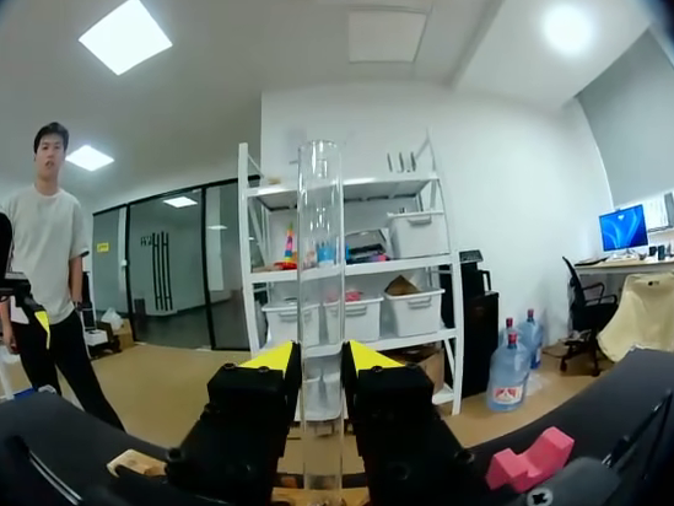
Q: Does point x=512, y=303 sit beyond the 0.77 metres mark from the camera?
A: Yes
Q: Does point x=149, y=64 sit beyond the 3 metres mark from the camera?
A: No
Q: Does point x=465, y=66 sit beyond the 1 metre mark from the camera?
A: Yes
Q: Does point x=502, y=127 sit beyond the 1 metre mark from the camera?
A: Yes
